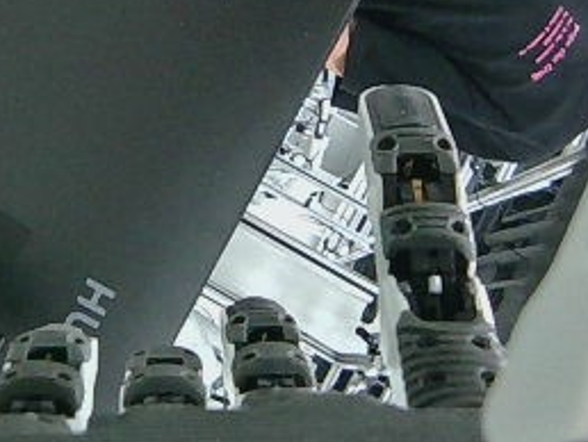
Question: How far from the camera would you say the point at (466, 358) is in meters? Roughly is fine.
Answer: 0.18

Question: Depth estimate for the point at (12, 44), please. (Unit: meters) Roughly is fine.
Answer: 0.58

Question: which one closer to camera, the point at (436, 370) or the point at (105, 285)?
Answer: point at (436, 370)

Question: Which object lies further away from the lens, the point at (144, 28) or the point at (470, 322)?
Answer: point at (144, 28)

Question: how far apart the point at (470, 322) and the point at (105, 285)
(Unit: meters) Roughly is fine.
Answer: 0.43

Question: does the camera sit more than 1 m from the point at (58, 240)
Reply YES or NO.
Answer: NO

